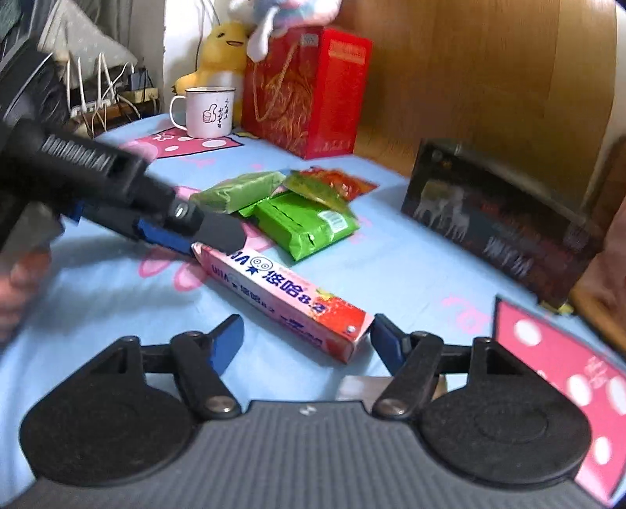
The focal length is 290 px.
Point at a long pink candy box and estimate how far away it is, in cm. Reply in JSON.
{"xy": [286, 298], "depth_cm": 15.8}
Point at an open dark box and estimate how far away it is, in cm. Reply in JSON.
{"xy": [505, 219], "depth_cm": 22.6}
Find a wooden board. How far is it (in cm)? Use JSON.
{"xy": [489, 71], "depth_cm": 28.0}
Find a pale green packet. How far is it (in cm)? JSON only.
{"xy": [239, 190], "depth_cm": 23.7}
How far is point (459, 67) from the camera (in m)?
0.310
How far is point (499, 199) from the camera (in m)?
0.225
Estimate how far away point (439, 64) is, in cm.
33.0
